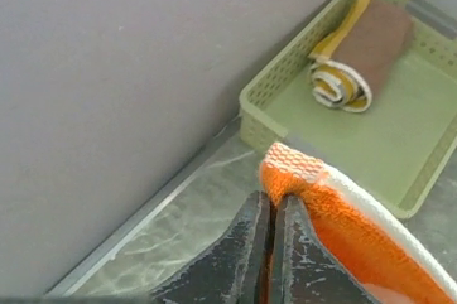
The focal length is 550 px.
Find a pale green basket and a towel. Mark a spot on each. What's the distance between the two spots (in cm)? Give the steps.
Pale green basket: pixel (390, 144), depth ~ 65.6 cm
Towel: pixel (356, 53), depth ~ 62.3 cm
Difference across the image ~ 11.3 cm
Depth difference = 65.6 - 62.3 = 3.3 cm
Straight-line distance = sqrt(difference across the image**2 + depth difference**2) = sqrt(11.3**2 + 3.3**2) = 11.8 cm
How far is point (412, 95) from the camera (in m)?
0.703
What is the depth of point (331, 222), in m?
0.144
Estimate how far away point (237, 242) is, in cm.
10.2
